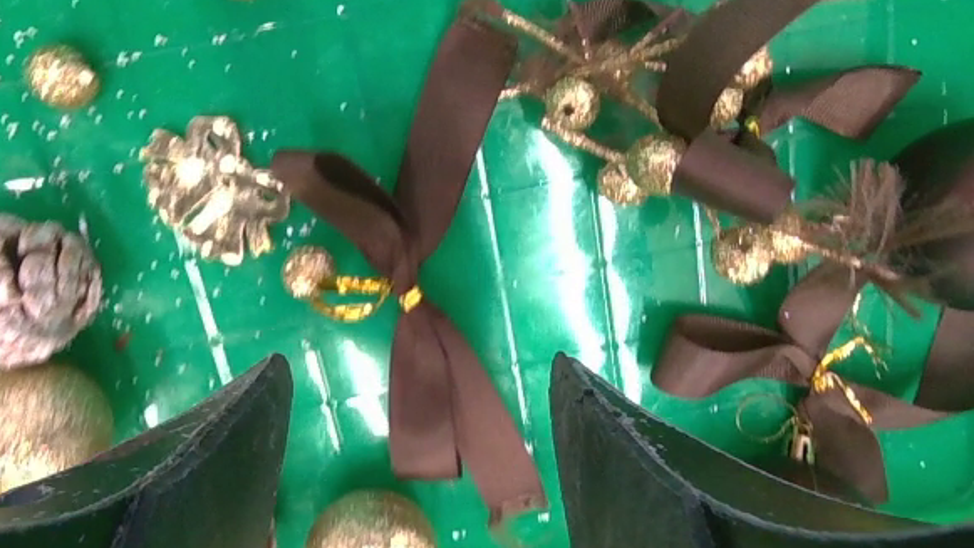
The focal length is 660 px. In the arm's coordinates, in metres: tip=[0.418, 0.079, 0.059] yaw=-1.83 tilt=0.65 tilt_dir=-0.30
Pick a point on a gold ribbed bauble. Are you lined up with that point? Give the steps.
Gold ribbed bauble: pixel (19, 426)
Spot straight below the gripper: (419, 333)
Error right in the image ~ -0.094 m
Error up in the image ~ -0.015 m
Image right, in the arm's axes = (cos(yaw), sin(yaw)) = (cos(-1.83), sin(-1.83)) = (-0.256, -0.967)
Image up, in the arm's axes = (-sin(yaw), cos(yaw)) = (0.967, -0.256)
Move = error right * image right + error up * image up = -0.094 * (-0.256, -0.967) + (-0.015) * (0.967, -0.256) = (0.010, 0.095) m
New position = tip + move = (0.418, 0.079) + (0.010, 0.095) = (0.428, 0.174) m
Length of the move = sqrt(0.010**2 + 0.095**2) = 0.096 m
Lined up (within 0.02 m)? 0.096 >= 0.02, so no
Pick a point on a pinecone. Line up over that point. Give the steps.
Pinecone: pixel (4, 289)
Spot straight below the gripper: (419, 333)
Error right in the image ~ -0.092 m
Error up in the image ~ 0.019 m
Image right, in the arm's axes = (cos(yaw), sin(yaw)) = (cos(-1.83), sin(-1.83)) = (-0.256, -0.967)
Image up, in the arm's axes = (-sin(yaw), cos(yaw)) = (0.967, -0.256)
Move = error right * image right + error up * image up = -0.092 * (-0.256, -0.967) + 0.019 * (0.967, -0.256) = (0.042, 0.084) m
New position = tip + move = (0.418, 0.079) + (0.042, 0.084) = (0.460, 0.163) m
Length of the move = sqrt(0.042**2 + 0.084**2) = 0.094 m
Lined up already (within 0.02 m)? 0.094 >= 0.02, so no
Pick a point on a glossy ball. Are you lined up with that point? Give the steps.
Glossy ball: pixel (574, 101)
Spot straight below the gripper: (419, 333)
Error right in the image ~ 0.035 m
Error up in the image ~ 0.061 m
Image right, in the arm's axes = (cos(yaw), sin(yaw)) = (cos(-1.83), sin(-1.83)) = (-0.256, -0.967)
Image up, in the arm's axes = (-sin(yaw), cos(yaw)) = (0.967, -0.256)
Move = error right * image right + error up * image up = 0.035 * (-0.256, -0.967) + 0.061 * (0.967, -0.256) = (0.050, -0.049) m
New position = tip + move = (0.418, 0.079) + (0.050, -0.049) = (0.468, 0.030) m
Length of the move = sqrt(0.050**2 + (-0.049)**2) = 0.070 m
Lined up (within 0.02 m)? 0.070 >= 0.02, so no
